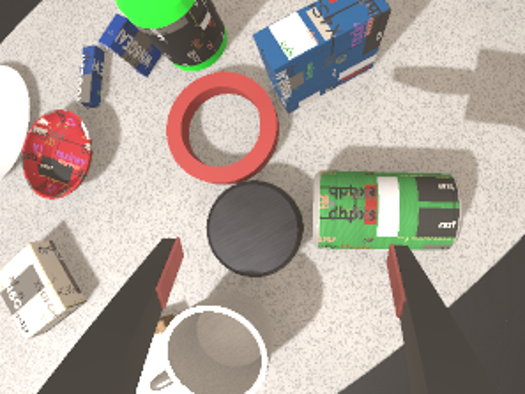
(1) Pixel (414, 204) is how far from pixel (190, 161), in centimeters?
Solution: 20.1cm.
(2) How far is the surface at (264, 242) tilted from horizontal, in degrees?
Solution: 0 deg.
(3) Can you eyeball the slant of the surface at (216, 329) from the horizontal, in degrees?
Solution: 0 deg.
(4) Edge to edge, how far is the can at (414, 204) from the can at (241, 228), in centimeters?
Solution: 0.9cm.
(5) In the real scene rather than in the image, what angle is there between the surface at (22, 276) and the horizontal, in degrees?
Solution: 0 deg.
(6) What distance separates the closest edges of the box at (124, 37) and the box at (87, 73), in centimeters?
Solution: 4.4cm.
